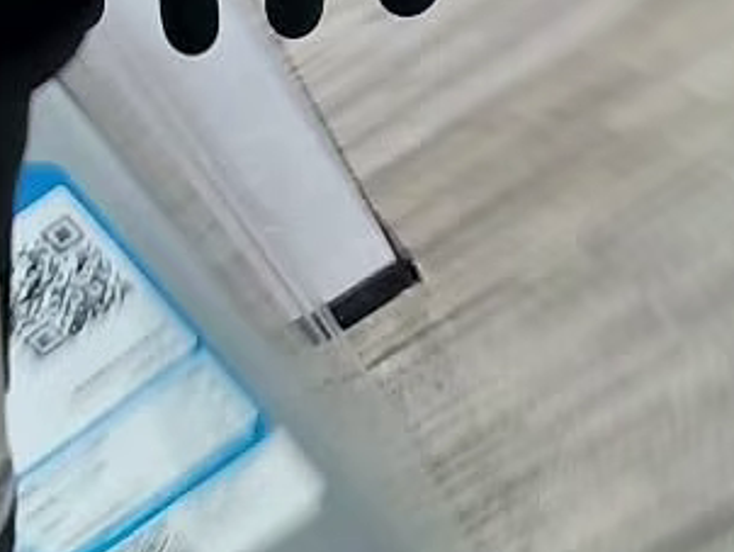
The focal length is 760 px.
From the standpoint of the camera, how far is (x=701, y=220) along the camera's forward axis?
865mm

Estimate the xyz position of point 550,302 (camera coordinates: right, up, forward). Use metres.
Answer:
(0.188, -0.025, 0.865)

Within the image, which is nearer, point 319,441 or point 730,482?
point 319,441

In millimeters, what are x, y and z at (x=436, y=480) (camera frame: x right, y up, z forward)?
(61, -193, 783)

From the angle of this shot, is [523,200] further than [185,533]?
Yes

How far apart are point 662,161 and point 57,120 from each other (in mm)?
893

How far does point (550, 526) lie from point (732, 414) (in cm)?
18.0

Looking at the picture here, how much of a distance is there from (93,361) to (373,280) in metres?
0.737

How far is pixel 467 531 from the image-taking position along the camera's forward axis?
74.1cm

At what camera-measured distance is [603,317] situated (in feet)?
2.729

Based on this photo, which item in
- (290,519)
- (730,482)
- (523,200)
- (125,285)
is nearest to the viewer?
(125,285)

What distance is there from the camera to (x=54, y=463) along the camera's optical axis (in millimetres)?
175

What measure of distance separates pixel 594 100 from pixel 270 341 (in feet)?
3.097

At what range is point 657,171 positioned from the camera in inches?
36.56

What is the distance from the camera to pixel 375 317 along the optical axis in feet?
3.082

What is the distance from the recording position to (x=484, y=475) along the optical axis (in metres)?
0.770

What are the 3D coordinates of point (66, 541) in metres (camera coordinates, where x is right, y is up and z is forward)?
(-0.074, -0.066, 0.187)

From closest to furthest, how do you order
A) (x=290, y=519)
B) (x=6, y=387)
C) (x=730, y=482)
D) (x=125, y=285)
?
(x=6, y=387), (x=125, y=285), (x=290, y=519), (x=730, y=482)

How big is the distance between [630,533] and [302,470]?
56.1 cm

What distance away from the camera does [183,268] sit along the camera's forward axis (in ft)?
0.535

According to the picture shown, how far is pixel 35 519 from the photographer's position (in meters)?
0.180

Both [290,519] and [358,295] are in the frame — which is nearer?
[290,519]

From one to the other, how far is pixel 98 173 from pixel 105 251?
0.018m
